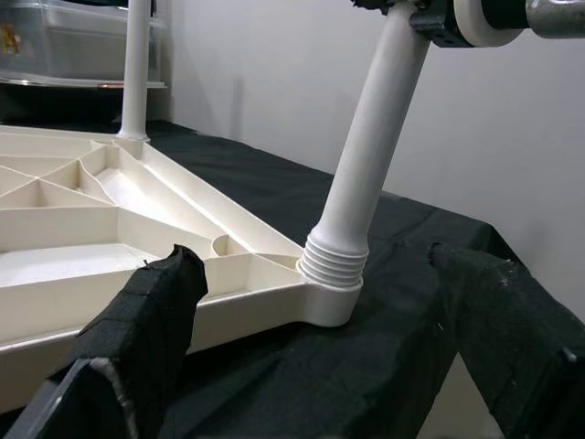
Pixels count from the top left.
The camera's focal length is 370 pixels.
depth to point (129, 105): 57.1 centimetres
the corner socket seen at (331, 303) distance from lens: 27.2 centimetres
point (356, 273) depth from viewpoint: 27.4 centimetres
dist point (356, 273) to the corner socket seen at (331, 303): 2.9 centimetres
